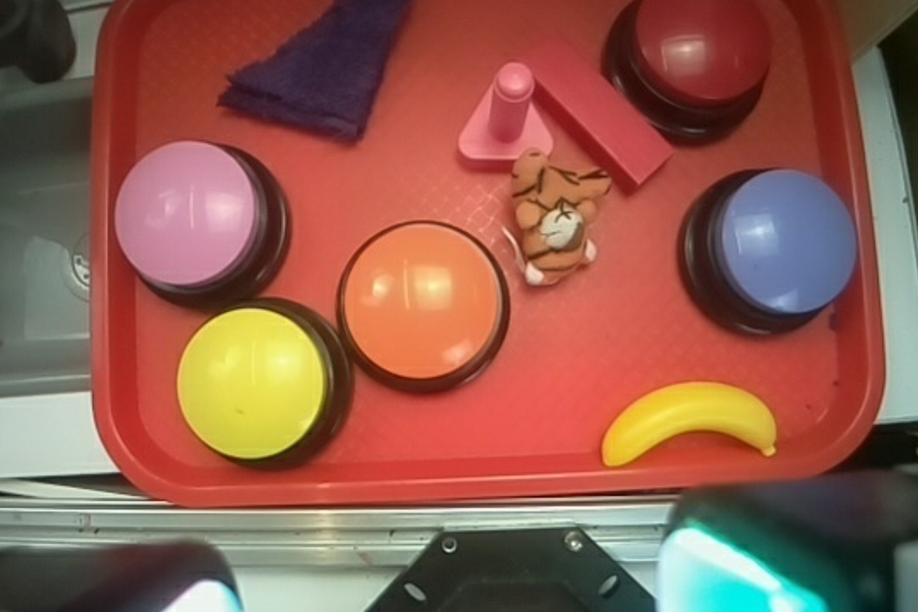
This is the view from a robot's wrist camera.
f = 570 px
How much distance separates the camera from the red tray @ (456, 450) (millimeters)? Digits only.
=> 289
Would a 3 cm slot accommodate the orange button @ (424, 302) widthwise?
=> no
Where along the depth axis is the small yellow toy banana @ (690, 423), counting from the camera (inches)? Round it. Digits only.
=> 11
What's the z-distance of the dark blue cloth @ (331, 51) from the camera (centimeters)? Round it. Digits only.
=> 28
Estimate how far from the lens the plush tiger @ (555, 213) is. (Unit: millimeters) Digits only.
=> 264
